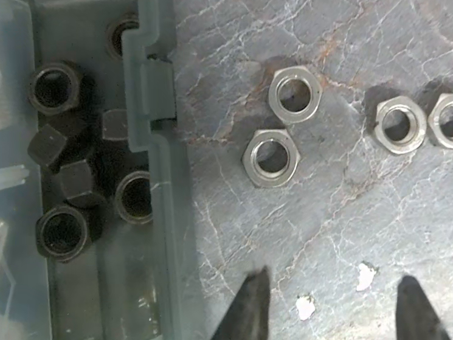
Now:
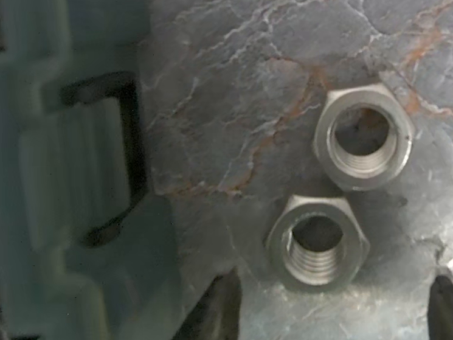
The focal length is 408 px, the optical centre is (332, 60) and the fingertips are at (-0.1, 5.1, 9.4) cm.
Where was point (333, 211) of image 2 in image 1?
[280, 137]
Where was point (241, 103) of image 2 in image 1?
[226, 86]
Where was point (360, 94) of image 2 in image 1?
[292, 71]
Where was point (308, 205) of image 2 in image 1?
[266, 133]
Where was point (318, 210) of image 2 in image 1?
[272, 136]
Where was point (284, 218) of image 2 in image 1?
[252, 141]
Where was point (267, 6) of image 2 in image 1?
[240, 32]
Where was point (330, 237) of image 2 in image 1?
[280, 163]
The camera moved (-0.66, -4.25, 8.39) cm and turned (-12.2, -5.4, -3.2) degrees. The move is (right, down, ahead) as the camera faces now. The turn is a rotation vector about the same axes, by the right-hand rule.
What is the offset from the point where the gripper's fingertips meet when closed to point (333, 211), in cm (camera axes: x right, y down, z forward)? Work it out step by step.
Match in image 1: (280, 137)
Lens distortion: small
Corrected for the turn = (280, 137) rotated by (12.2, 5.4, 3.2) degrees = (318, 47)
Parallax in y = 47 - 211 = -164 px
Pixels from centre = 47 - 60 = -13 px
Depth = (focal length · move down - pixels from centre · move ahead) / parallax = (408 · (-4.25) - (-13) · 8.39) / (-164) = (-1734 - (-109.07)) / (-164) = -1624.93 / (-164) = 9.9 cm
Right of the camera ≈ 0.0 cm
Down from the camera ≈ 3.4 cm
From the fingertips = (right, down, depth) - fingertips = (0.0, 3.4, 9.9) - (-0.1, 5.1, 9.4) = (0.1, -1.7, 0.5) cm
Is that point where the fingertips would close? maybe
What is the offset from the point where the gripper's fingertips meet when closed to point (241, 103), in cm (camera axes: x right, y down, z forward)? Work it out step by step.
Match in image 1: (226, 86)
Lens distortion: small
Corrected for the turn = (226, 86) rotated by (12.2, 5.4, 3.2) degrees = (267, -6)
Parallax in y = -6 - 103 = -109 px
Pixels from centre = -6 - 60 = -66 px
Depth = (focal length · move down - pixels from centre · move ahead) / parallax = (408 · (-4.25) - (-66) · 8.39) / (-109) = (-1734 - (-553.74)) / (-109) = -1180.26 / (-109) = 10.8 cm
Right of the camera = (x - centre x) · depth / focal length = (241 - 332) · 10.8 / 408 = -2.4 cm
Down from the camera = (y - centre y) · depth / focal length = (103 - 60) · 10.8 / 408 = 1.1 cm
From the fingertips = (right, down, depth) - fingertips = (-2.4, 1.1, 10.8) - (-0.1, 5.1, 9.4) = (-2.3, -4.0, 1.4) cm
Is that point where the fingertips would close? no
